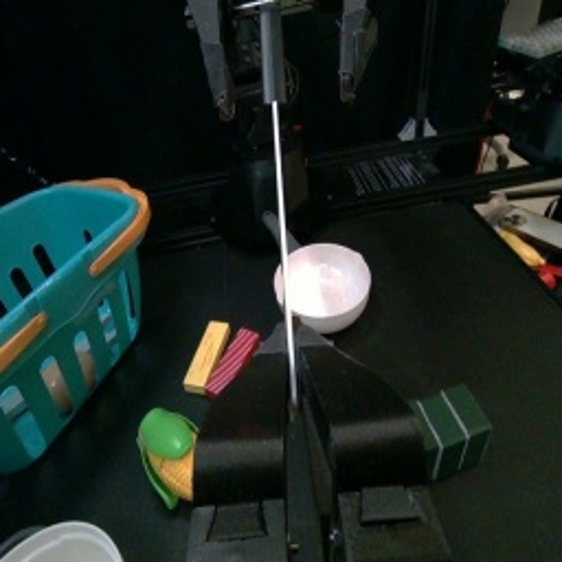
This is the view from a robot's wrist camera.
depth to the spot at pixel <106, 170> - 73.7 cm
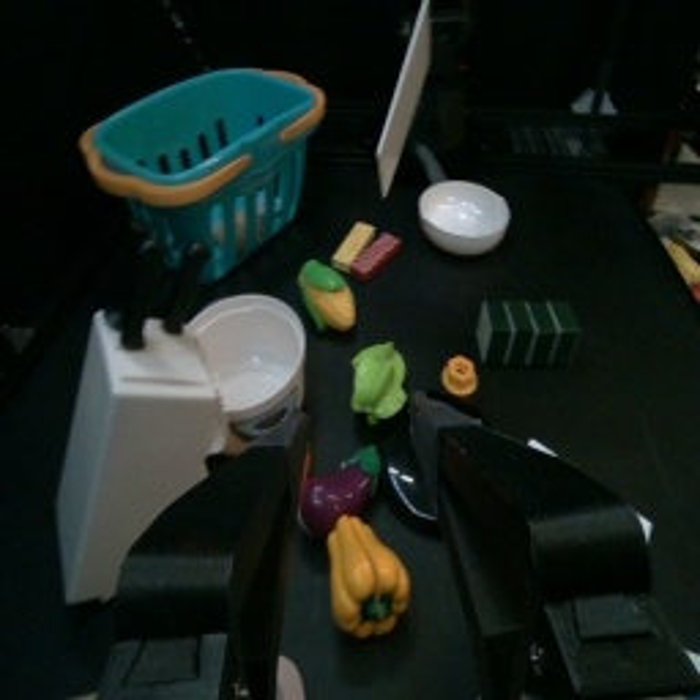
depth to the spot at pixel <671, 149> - 81.7 cm
